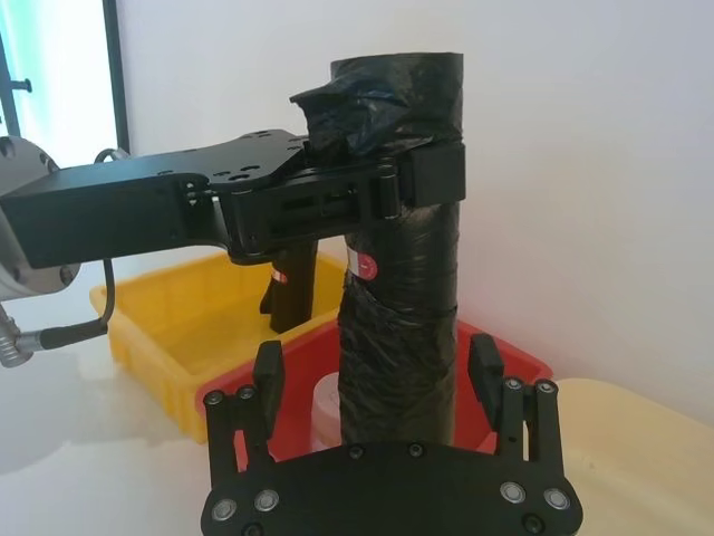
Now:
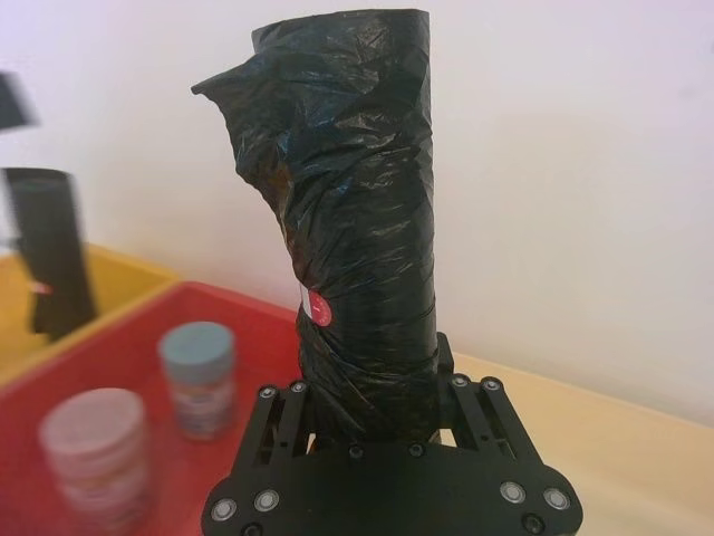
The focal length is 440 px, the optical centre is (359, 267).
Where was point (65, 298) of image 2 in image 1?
[296, 289]
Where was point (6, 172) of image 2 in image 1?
hidden
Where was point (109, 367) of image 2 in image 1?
[330, 355]
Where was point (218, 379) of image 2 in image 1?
hidden
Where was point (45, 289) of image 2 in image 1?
[280, 278]
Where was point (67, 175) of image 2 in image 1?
hidden
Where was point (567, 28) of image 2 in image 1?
out of view
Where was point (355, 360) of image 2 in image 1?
on the gripper
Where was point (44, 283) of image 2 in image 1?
[280, 272]
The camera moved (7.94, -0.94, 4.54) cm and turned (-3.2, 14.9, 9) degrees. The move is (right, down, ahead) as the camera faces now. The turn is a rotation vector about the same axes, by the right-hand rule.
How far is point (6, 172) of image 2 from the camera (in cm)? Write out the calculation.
Match in image 1: hidden, so can't triangulate
Depth ~ 34.6 cm
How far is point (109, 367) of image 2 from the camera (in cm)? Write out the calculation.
Match in image 1: (330, 355)
Lens distortion: small
Corrected for the turn = (330, 355) rotated by (3.2, -14.9, -9) degrees = (225, 346)
Parallax in x = 225 - 109 = 116 px
Pixels from centre = 225 - 359 = -134 px
Depth = (focal length * move right - pixels from centre * move ahead) / parallax = (440 * 7.94 - (-134) * 4.54) / 116 = (3493.6 - (-608.36)) / 116 = 4101.96 / 116 = 35.4 cm
